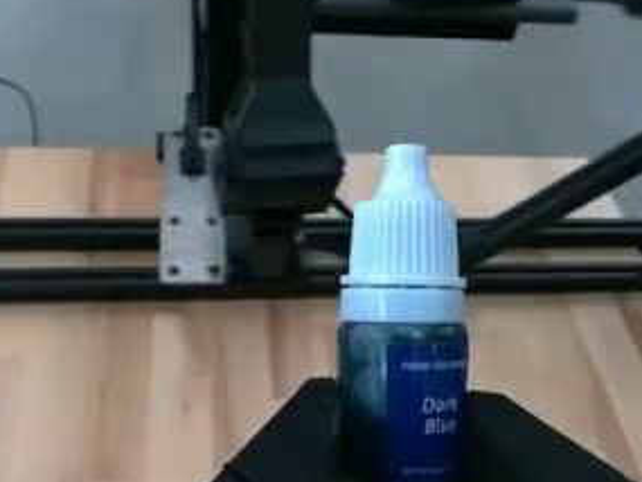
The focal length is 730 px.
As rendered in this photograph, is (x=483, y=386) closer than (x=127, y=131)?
Yes

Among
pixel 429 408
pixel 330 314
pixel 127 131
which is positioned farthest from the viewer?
pixel 127 131

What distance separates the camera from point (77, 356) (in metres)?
0.54

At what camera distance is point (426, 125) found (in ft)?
6.93

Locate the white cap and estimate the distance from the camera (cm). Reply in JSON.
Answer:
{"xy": [402, 235], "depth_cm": 10.0}

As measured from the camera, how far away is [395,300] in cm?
9.7

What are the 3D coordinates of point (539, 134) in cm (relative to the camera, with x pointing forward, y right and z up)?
(215.1, 64.3, 31.2)

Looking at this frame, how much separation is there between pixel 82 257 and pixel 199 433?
0.18m

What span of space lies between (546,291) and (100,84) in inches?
70.08

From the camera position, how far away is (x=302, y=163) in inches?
19.33

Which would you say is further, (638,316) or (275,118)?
(638,316)

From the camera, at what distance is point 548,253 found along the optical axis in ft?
2.15

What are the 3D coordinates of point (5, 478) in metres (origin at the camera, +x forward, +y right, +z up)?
(0.465, -0.203, -0.153)

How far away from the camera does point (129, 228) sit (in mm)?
603

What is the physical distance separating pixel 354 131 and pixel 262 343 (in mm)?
1534

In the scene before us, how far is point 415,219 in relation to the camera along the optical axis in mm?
100

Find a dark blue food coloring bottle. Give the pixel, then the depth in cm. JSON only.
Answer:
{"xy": [402, 384], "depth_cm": 9.4}

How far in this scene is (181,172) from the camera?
65.3 centimetres

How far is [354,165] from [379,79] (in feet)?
5.21
